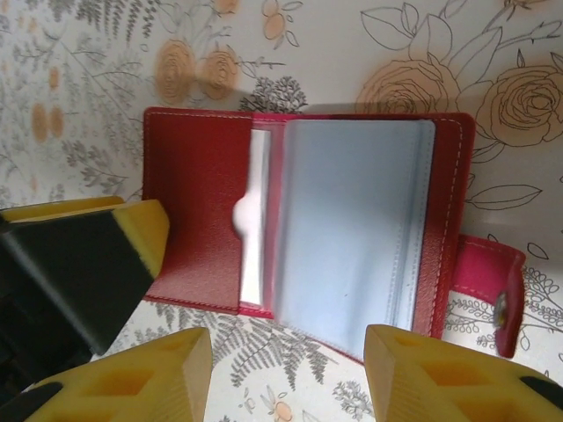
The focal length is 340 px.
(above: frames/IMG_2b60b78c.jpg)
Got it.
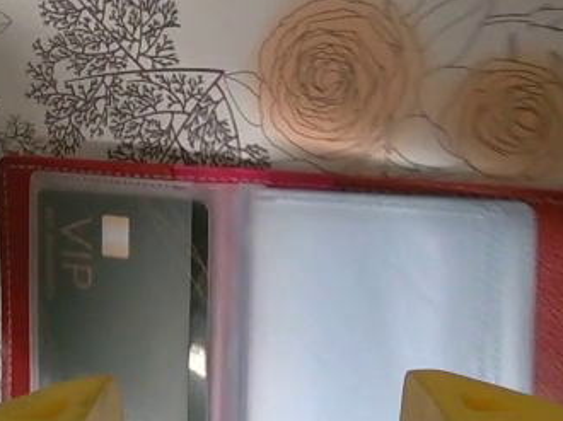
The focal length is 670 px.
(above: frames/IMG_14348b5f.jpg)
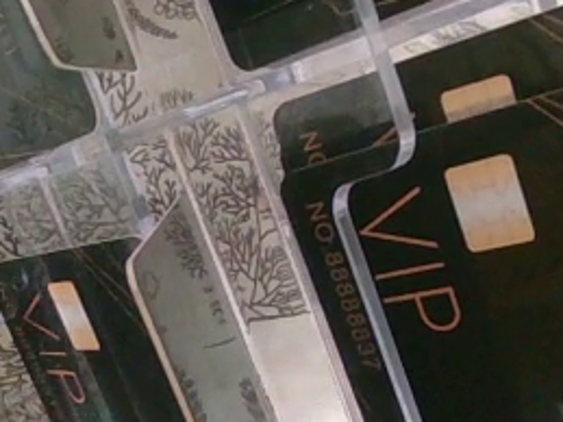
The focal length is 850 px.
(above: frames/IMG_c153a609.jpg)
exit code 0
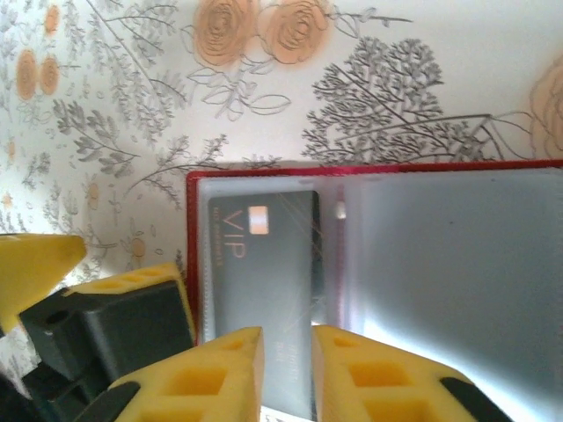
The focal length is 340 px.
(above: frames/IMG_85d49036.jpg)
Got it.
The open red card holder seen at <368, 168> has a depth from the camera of twelve centimetres.
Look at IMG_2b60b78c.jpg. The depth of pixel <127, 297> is fourteen centimetres.
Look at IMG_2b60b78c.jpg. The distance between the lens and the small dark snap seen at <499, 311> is eleven centimetres.
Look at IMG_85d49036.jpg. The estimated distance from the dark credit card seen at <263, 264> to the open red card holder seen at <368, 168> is six centimetres.
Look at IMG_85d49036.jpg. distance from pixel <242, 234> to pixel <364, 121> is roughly seven centimetres
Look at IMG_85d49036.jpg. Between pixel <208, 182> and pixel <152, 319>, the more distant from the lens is pixel <208, 182>.
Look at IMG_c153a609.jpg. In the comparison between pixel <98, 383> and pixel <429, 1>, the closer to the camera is pixel <429, 1>.
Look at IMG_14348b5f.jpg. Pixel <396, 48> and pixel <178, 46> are six centimetres apart.
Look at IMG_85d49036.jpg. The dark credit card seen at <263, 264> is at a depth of fourteen centimetres.
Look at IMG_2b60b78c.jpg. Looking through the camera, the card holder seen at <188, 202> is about eighteen centimetres away.
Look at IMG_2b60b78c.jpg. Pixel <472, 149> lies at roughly eleven centimetres from the camera.
